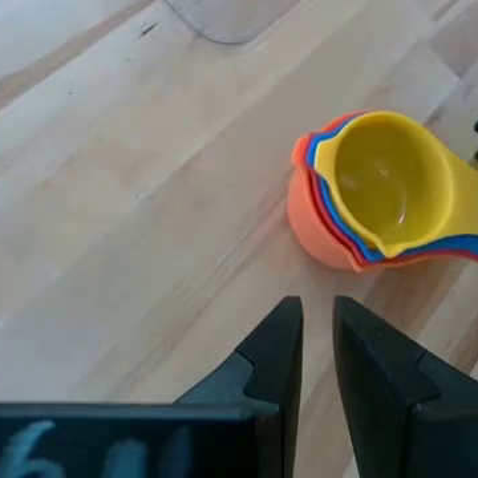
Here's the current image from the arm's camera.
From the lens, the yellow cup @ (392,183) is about 25.4 centimeters away.
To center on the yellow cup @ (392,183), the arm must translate right.
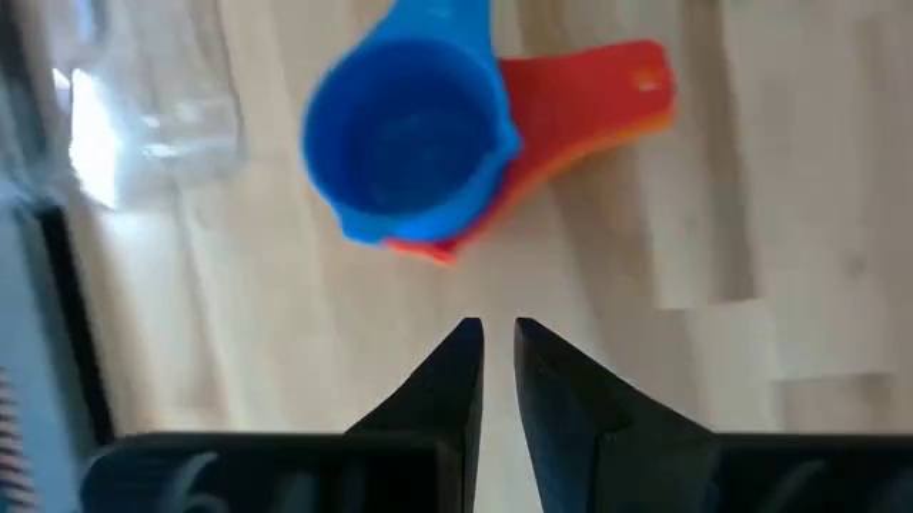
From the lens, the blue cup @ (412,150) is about 19.5 centimeters away.
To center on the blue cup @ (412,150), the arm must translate left.
